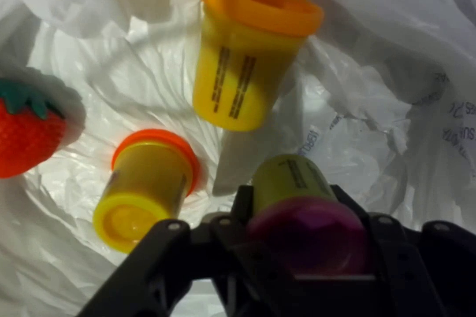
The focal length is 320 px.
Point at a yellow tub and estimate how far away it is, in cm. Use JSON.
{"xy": [155, 165], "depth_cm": 16.4}
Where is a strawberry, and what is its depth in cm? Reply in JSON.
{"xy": [10, 124], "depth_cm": 14.5}
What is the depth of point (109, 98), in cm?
17.2
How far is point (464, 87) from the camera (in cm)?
13.8
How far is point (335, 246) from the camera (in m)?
0.122
